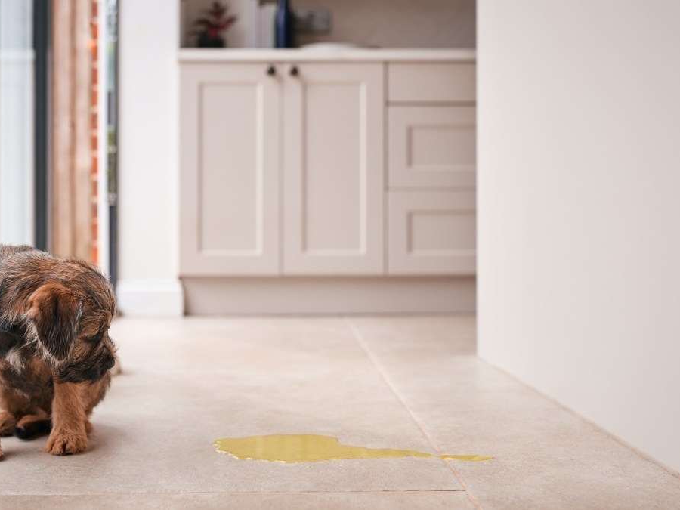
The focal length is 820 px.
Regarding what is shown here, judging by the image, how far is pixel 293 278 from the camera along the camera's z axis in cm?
374

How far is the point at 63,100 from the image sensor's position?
333cm

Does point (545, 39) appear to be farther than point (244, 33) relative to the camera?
No

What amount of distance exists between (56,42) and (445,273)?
6.32ft

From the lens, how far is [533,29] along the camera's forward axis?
80.2 inches

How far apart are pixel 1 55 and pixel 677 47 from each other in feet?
6.97

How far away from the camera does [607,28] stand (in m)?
1.58

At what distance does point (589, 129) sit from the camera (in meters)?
1.67

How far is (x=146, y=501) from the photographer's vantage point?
1151mm

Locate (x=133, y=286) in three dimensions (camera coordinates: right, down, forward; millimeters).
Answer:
(-954, 147, 3748)

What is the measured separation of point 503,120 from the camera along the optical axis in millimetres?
2284

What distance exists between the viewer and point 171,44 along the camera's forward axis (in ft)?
12.3

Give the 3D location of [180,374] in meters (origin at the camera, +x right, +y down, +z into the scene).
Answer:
(-0.44, 0.32, 2.21)

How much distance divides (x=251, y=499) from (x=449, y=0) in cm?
355

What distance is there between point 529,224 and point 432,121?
167 centimetres

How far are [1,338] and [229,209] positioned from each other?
2338mm

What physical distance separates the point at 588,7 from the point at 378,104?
2.00 m

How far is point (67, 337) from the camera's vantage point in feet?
3.98

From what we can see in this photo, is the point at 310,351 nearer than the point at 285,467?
No

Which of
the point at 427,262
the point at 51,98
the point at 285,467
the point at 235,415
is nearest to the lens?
the point at 285,467

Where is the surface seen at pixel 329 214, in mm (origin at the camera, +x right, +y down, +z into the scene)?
(-49, -183, 3650)

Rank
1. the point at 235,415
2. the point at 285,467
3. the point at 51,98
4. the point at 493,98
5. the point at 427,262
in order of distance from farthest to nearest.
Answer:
the point at 427,262 → the point at 51,98 → the point at 493,98 → the point at 235,415 → the point at 285,467

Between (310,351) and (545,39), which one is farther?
(310,351)
